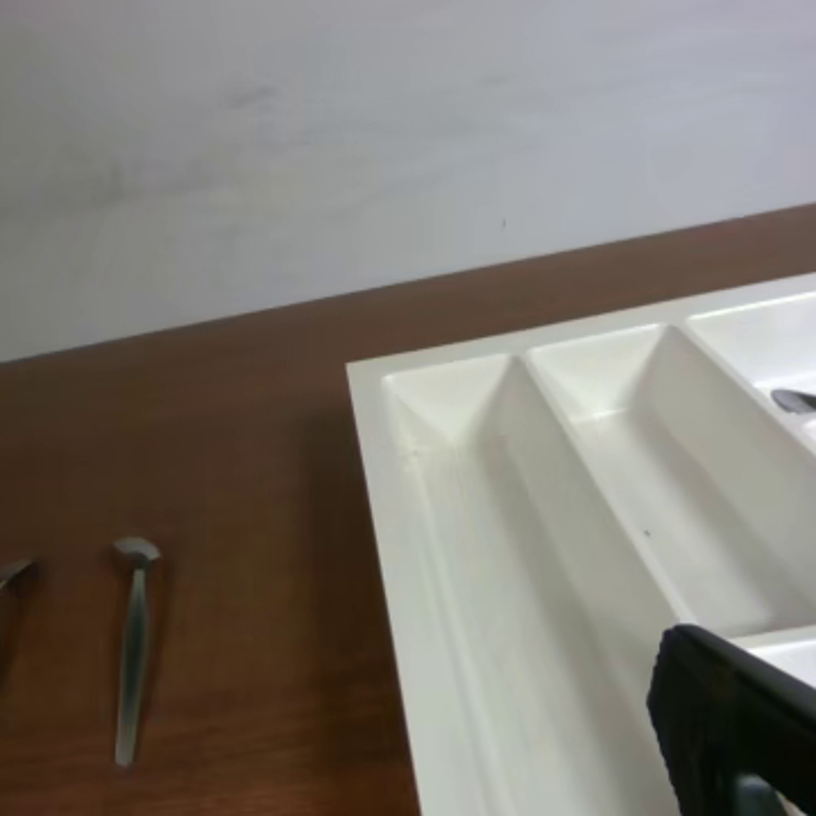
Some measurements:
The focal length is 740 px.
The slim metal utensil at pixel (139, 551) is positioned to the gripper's left.
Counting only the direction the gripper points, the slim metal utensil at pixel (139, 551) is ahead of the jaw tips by 245 mm.
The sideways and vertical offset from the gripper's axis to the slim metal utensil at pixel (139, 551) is 90 mm left and 166 mm down.
